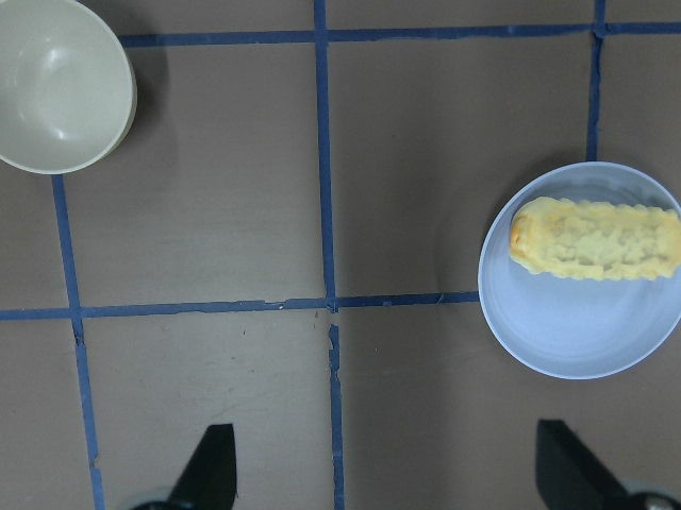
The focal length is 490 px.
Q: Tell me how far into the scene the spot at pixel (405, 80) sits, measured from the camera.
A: Approx. 43.6 centimeters
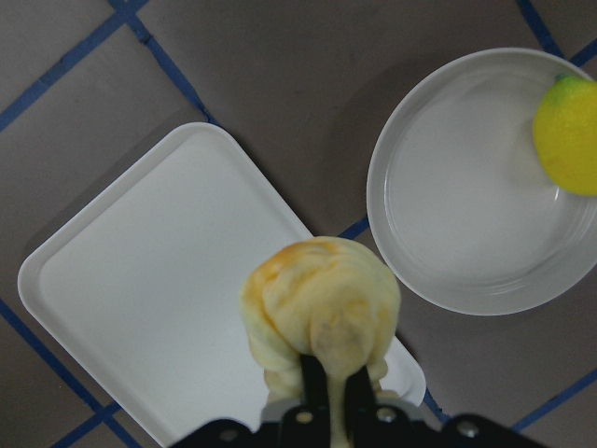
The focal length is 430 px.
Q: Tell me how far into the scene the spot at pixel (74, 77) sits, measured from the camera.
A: Approx. 33.0 centimeters
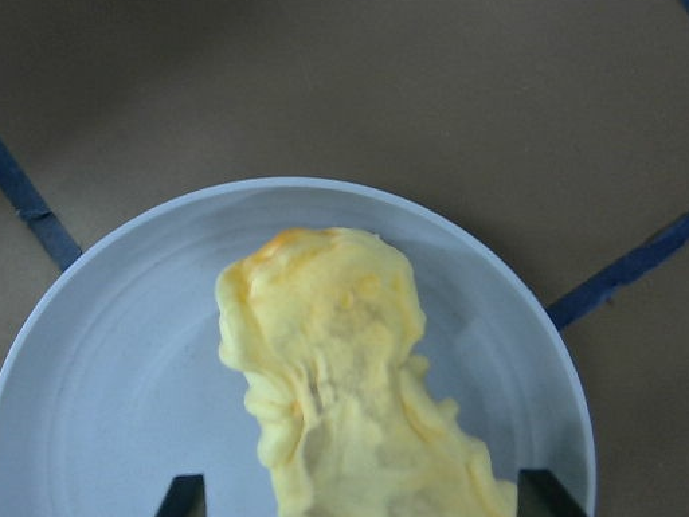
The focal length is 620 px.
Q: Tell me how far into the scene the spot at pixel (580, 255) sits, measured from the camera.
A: Approx. 23.2 centimeters
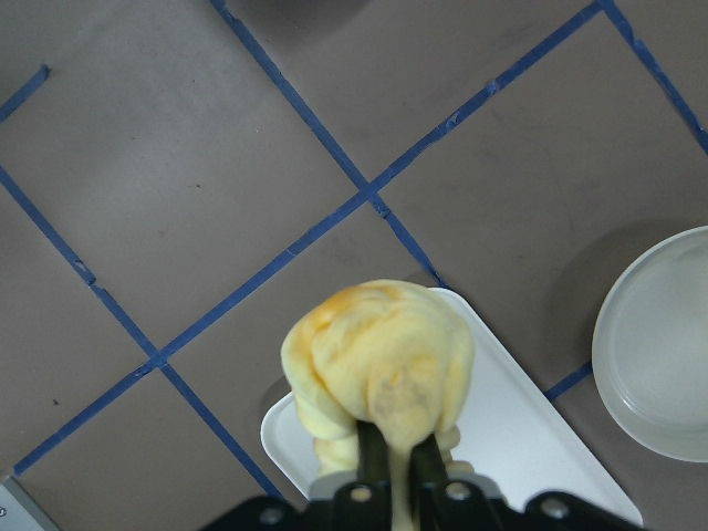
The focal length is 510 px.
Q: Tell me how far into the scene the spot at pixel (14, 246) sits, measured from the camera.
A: Approx. 45.2 centimeters
